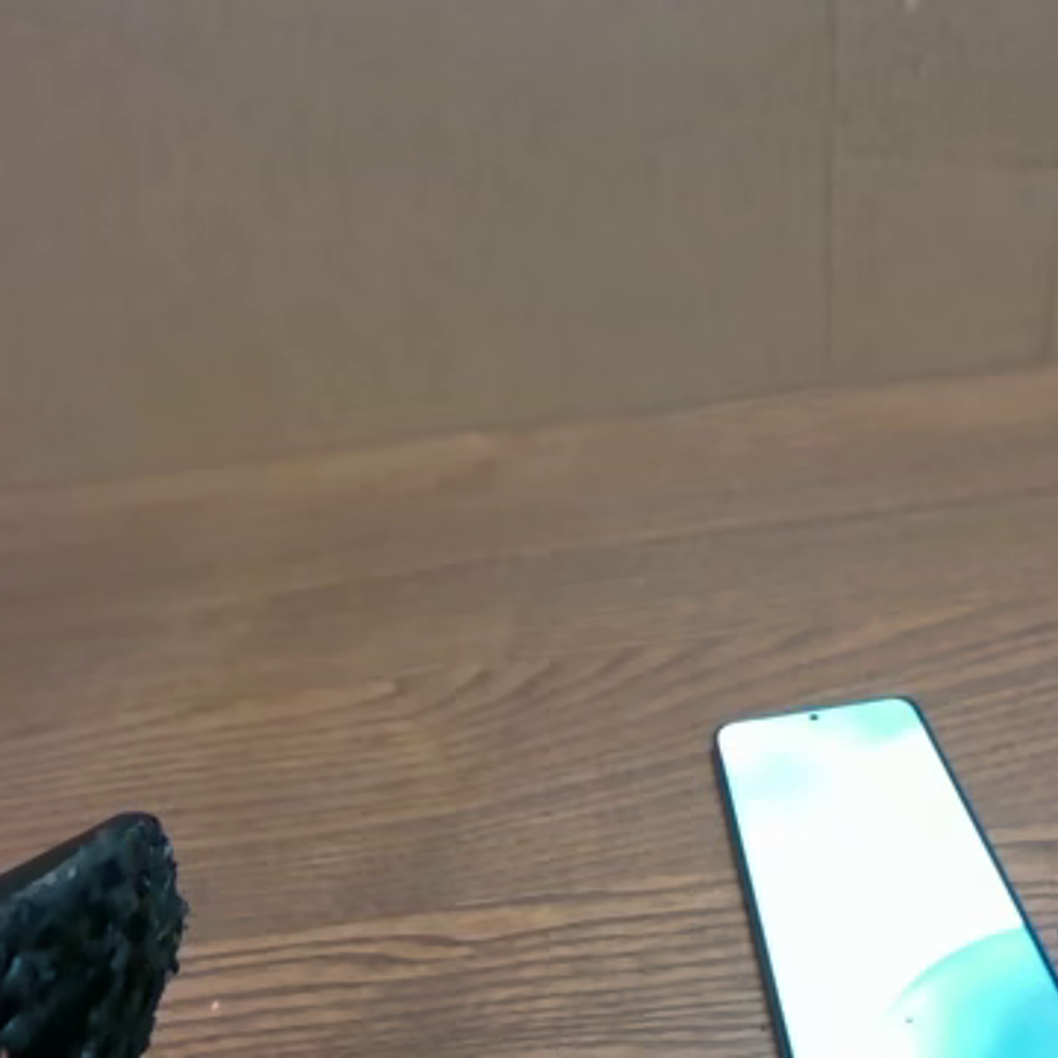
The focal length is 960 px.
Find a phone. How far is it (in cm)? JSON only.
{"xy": [909, 971], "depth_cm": 25.7}
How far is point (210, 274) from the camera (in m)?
0.570
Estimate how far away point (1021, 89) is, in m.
0.556
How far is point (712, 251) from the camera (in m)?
0.587
